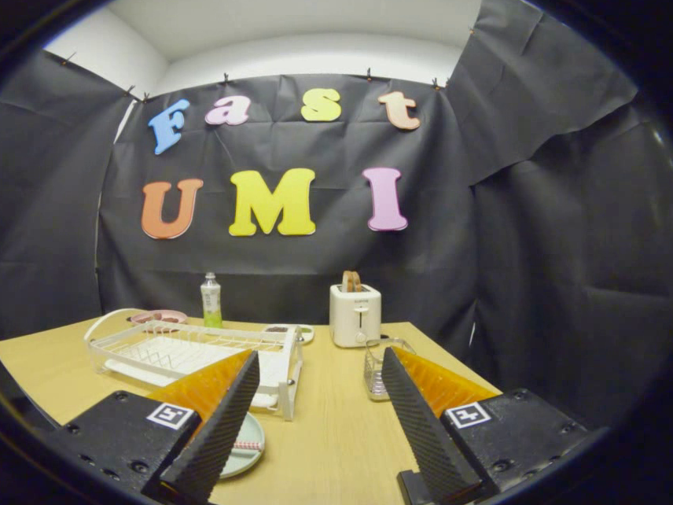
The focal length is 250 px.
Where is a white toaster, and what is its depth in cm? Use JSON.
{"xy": [355, 315], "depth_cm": 62.9}
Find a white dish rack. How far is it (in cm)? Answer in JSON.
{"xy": [184, 350], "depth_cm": 49.8}
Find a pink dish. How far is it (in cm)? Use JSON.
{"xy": [159, 315], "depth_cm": 75.6}
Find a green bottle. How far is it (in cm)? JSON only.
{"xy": [211, 301], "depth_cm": 70.3}
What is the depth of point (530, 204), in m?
0.616
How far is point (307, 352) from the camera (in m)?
0.615
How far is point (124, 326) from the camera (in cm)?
61.2
